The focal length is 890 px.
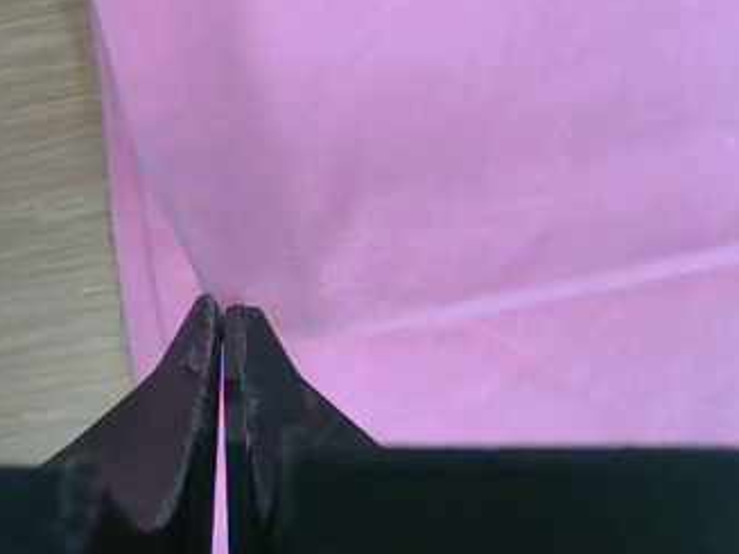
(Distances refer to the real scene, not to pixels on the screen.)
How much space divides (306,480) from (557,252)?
0.621 ft

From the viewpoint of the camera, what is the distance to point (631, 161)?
8.49 inches

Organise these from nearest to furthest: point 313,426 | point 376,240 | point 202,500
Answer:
point 202,500 → point 313,426 → point 376,240

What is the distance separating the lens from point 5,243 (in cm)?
20.3

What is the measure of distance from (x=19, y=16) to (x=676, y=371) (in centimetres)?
17.9

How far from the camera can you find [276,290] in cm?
21.1

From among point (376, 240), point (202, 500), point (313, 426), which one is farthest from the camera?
point (376, 240)

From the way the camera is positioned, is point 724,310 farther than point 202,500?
Yes

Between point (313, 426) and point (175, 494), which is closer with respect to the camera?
point (175, 494)

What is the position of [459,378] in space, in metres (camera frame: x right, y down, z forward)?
(0.021, 0.025, 0.225)

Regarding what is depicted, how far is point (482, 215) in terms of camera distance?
8.46 inches

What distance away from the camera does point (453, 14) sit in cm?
20.1

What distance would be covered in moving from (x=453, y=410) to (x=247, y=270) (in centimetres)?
6.2

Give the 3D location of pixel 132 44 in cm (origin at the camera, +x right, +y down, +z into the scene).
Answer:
(-5.3, -5.3, 19.3)

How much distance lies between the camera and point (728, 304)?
22.8 cm

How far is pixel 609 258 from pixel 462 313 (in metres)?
0.037

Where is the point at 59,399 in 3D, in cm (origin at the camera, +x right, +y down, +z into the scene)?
(-7.6, 3.0, 21.4)

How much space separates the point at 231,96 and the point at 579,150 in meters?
0.082

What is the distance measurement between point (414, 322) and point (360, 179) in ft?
0.122

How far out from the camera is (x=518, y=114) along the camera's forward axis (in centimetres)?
20.9

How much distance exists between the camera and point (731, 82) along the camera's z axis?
21.4 cm

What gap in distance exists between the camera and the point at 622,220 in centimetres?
21.9
